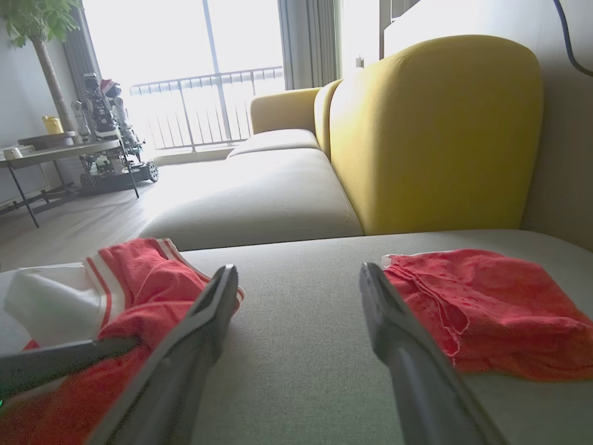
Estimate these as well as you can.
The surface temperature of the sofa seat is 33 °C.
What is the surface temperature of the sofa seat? 33 °C
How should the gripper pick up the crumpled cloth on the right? Pinch a raised fold of the fabric gently and lift it slowly so it doesn't snag or slip.
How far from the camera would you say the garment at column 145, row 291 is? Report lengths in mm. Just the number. 251
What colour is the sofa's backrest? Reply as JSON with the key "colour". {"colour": "yellow"}
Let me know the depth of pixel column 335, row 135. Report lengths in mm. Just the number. 1369
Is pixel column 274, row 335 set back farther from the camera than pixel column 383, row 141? No
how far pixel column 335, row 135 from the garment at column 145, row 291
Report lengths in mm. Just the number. 1235
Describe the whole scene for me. A gripper's two grey fingers reach over a sofa seat, with crumpled fabric lying on the left and right. The sofa stretches away towards a bright window with a railing outside. On the left are a plant, a table and a wheeled machine.
